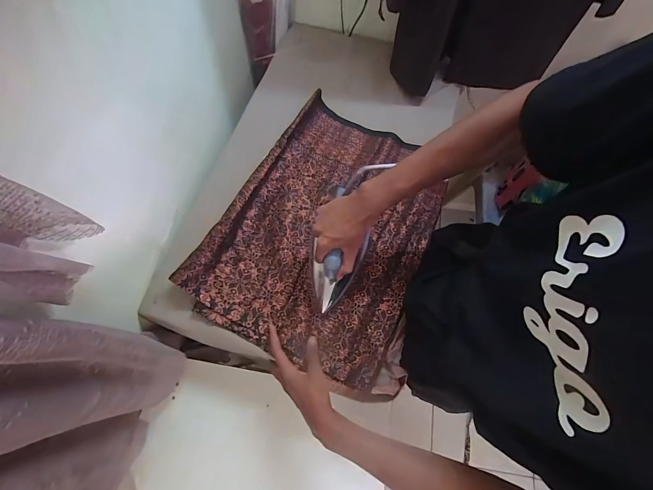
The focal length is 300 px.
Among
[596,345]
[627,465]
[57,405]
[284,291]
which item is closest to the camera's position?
[627,465]

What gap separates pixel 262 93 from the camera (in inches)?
31.15

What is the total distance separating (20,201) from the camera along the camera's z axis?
11.69 inches

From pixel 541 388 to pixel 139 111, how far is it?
0.984m

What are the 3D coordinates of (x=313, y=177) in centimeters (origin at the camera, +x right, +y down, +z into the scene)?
(-2.7, -14.6, 65.3)

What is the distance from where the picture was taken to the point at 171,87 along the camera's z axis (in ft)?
2.532

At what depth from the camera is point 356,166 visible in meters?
0.663

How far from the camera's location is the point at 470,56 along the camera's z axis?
33.24 inches

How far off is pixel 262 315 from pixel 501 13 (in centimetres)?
85.3

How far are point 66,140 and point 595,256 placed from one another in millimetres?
1065

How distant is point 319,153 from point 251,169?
35.4 centimetres

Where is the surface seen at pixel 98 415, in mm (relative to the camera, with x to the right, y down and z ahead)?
(-312, 234, 415)

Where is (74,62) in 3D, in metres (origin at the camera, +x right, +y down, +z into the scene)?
(-0.562, -0.408, 0.675)

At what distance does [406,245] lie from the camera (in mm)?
592

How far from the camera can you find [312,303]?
1.835 feet

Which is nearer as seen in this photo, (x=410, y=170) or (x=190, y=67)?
(x=410, y=170)

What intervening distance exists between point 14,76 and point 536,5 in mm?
1148

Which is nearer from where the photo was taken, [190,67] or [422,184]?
[422,184]

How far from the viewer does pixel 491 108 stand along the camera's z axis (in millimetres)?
381

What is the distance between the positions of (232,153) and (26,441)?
2.546 ft

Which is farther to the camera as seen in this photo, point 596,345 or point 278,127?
point 278,127

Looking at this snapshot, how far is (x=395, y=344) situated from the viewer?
0.534m

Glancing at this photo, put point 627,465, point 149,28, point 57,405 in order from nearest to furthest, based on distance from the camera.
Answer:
point 627,465, point 57,405, point 149,28
